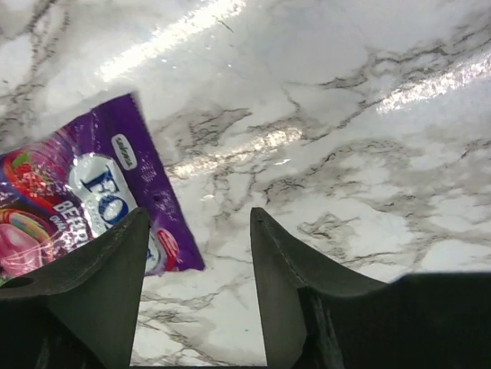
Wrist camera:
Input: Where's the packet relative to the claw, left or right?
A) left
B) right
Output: A
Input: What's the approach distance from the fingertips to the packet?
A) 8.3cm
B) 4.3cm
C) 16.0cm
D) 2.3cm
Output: B
